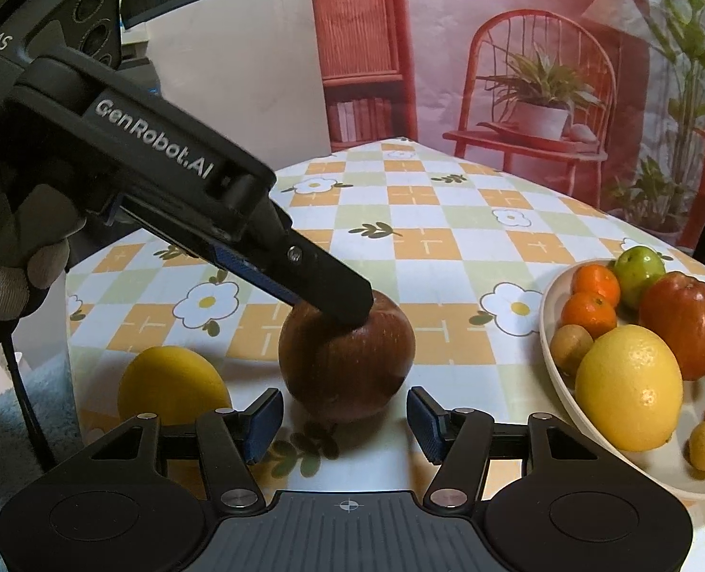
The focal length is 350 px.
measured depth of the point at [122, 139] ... 0.06 m
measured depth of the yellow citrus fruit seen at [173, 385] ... 0.13 m
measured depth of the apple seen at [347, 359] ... 0.12 m
